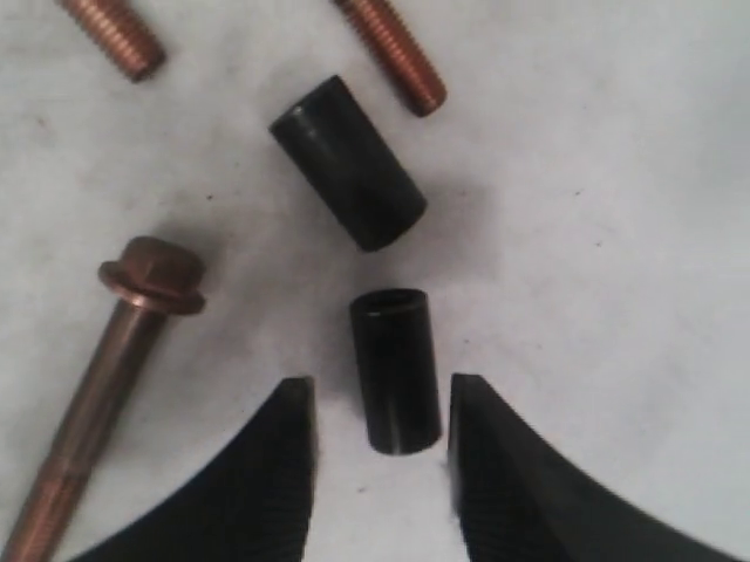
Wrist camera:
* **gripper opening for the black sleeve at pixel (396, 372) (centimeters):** 2
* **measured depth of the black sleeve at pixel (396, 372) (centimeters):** 13
